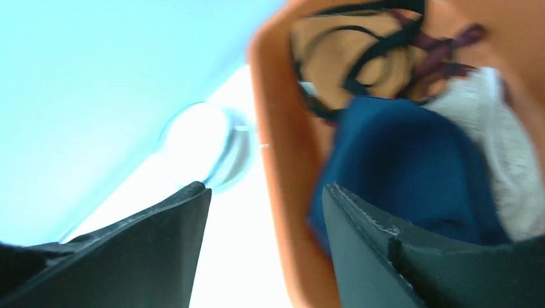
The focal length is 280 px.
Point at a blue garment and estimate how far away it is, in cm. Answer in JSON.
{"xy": [407, 162], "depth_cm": 23.3}
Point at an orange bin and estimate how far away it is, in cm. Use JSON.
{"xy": [295, 135], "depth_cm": 35.9}
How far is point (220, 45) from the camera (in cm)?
54.7
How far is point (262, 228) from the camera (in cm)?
40.4
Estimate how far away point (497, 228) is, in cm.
21.3
